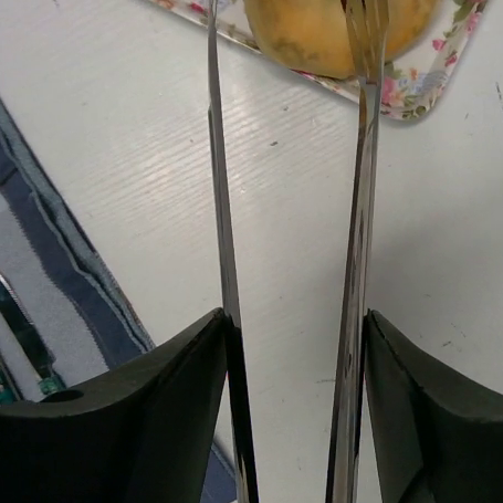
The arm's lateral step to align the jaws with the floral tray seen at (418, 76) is 0.068 m to the right.
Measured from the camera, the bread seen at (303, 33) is 0.223 m away.
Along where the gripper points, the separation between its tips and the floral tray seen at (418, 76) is 0.175 m.
